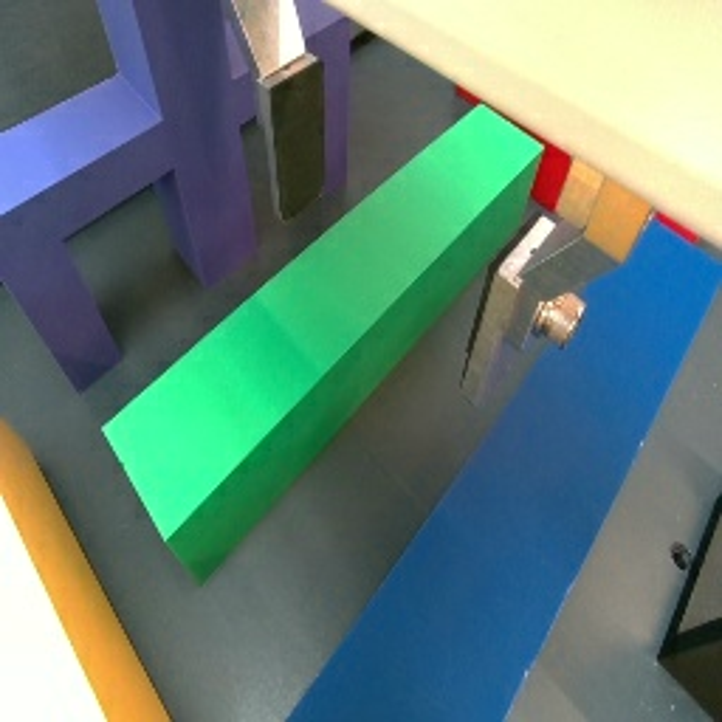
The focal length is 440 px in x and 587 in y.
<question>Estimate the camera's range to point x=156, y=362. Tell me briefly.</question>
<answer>Measured from the camera, point x=156, y=362 is 189 millimeters away.</answer>
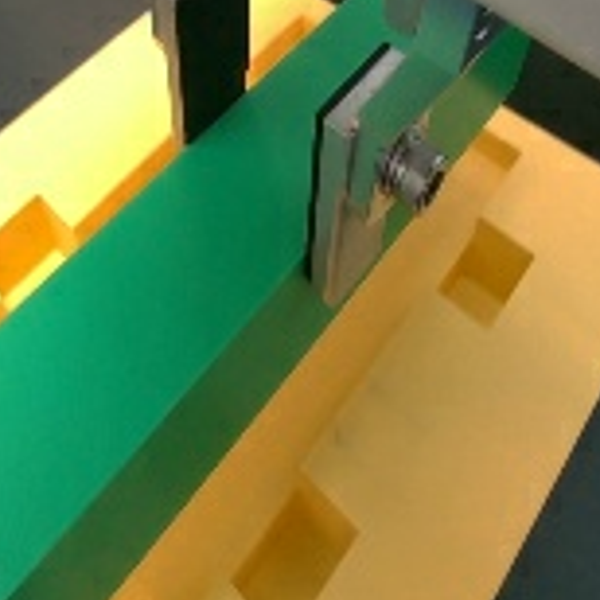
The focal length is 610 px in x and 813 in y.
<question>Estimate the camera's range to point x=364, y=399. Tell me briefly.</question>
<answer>Measured from the camera, point x=364, y=399 is 194 millimeters away.</answer>
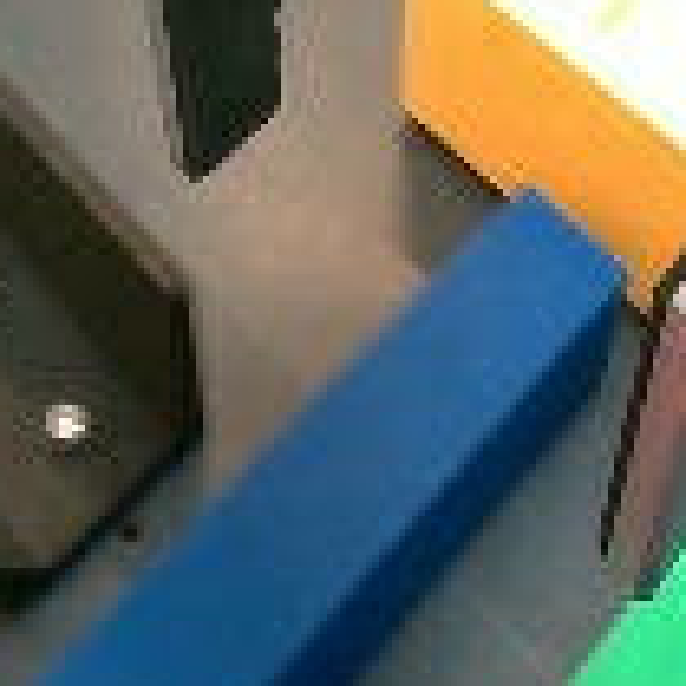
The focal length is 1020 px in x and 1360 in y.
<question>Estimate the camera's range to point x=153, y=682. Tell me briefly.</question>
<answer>Measured from the camera, point x=153, y=682 is 220 millimeters away.</answer>
